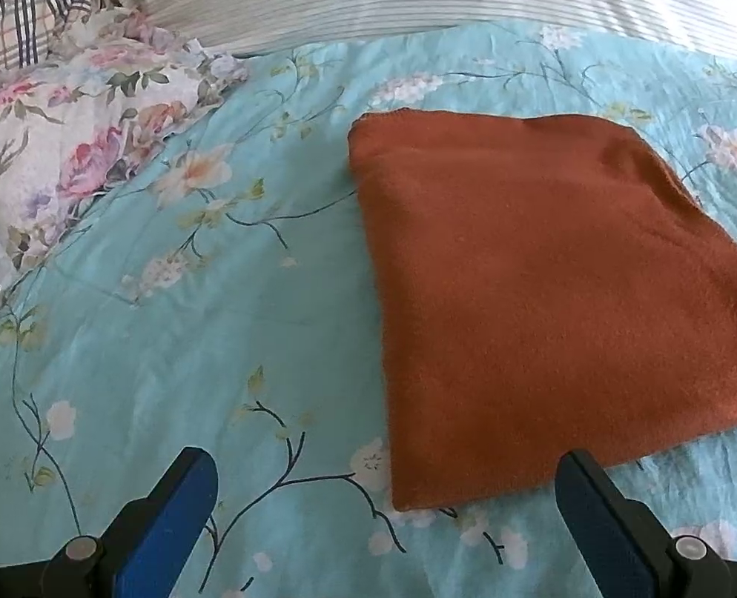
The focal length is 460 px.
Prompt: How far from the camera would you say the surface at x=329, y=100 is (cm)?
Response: 48.5 centimeters

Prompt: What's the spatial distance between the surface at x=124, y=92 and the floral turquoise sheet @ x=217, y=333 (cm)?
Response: 39.9 centimeters

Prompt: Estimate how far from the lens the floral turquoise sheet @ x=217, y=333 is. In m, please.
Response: 0.287 meters

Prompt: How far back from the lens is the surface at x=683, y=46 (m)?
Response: 0.501 meters

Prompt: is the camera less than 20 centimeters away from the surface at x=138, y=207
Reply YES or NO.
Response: NO

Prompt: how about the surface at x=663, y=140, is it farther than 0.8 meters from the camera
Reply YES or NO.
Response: NO

